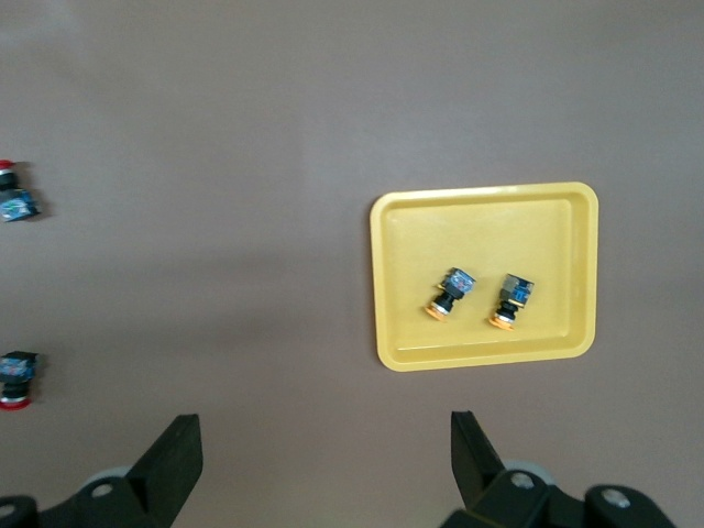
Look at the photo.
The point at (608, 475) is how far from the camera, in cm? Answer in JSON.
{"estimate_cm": 71}

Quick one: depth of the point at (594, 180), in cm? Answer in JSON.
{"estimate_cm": 63}

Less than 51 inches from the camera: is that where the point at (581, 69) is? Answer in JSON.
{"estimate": true}

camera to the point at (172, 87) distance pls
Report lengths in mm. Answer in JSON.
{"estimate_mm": 582}

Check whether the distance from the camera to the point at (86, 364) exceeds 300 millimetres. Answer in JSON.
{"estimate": true}

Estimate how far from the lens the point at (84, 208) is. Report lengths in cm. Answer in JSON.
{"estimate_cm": 60}

